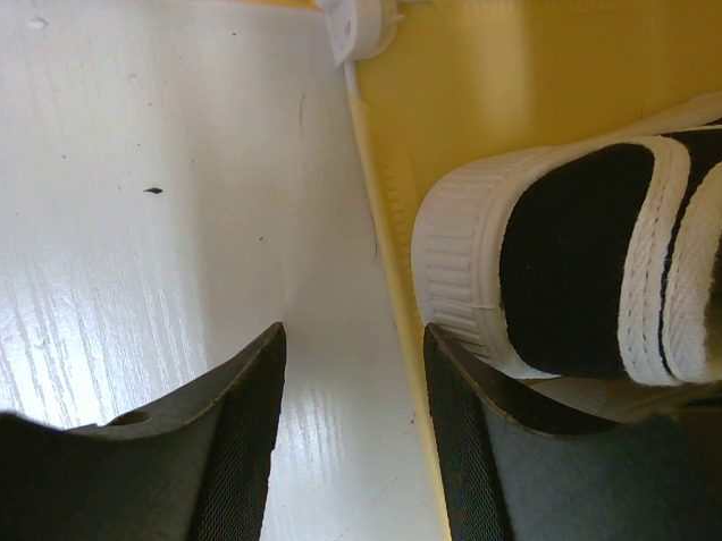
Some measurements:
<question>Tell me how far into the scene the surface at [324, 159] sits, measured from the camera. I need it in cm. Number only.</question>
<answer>15</answer>
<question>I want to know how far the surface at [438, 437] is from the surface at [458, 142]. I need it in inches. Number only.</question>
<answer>4</answer>
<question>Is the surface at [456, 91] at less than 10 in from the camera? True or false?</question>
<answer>True.</answer>
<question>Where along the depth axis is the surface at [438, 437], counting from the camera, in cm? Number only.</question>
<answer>12</answer>
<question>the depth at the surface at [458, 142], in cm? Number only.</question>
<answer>16</answer>
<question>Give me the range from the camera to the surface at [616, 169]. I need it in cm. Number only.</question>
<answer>11</answer>
